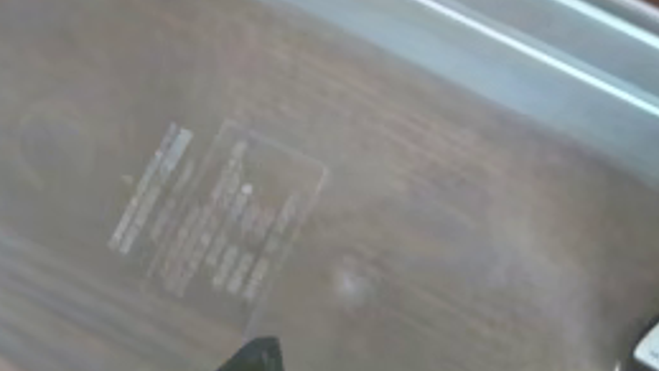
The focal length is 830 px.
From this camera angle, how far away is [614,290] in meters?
0.209

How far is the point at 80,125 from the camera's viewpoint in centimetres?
22.7

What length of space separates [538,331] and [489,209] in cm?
3.3

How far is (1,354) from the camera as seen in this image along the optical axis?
0.229m

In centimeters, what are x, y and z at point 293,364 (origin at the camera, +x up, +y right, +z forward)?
(-4.5, -0.8, 21.9)

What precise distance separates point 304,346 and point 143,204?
5.5 centimetres

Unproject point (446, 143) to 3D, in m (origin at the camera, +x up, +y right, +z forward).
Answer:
(0.011, 0.031, 0.215)

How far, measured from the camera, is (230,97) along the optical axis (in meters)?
0.222

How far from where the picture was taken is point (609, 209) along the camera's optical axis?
20.9cm

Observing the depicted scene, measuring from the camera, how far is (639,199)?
208 mm

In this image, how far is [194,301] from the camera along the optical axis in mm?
222

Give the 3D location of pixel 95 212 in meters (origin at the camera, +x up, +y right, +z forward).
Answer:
(-0.006, -0.059, 0.226)

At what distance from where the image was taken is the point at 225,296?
0.221 meters

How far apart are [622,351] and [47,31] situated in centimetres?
17.2

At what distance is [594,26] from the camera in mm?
116

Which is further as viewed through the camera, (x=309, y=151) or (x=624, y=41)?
(x=309, y=151)

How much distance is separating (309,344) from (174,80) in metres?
0.077

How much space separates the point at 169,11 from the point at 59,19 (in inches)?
1.15

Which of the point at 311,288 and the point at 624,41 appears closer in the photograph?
the point at 624,41

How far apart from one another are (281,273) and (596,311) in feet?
0.267
